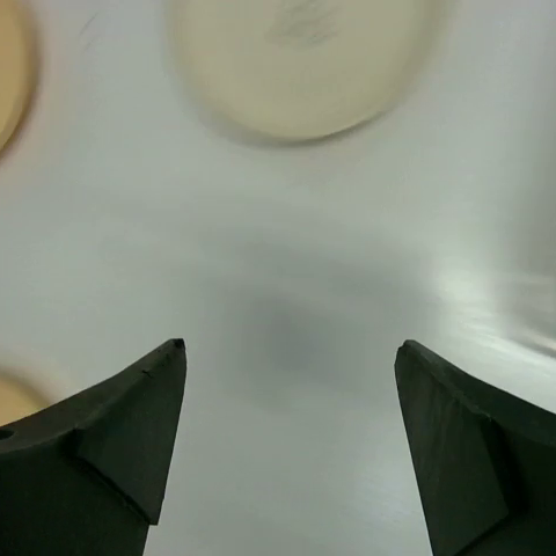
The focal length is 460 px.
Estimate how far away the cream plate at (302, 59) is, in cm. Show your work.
Real span ≈ 17.8 cm
Edge pixels: (180, 71), (416, 71)
Span in pixels = 416 - 180 = 236 px
Distance from the camera = focal length · real span / span in pixels = 460 · 17.8 / 236 = 34.7 cm
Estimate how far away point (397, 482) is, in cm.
30.8
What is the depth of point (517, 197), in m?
0.297
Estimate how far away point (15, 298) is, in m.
0.380
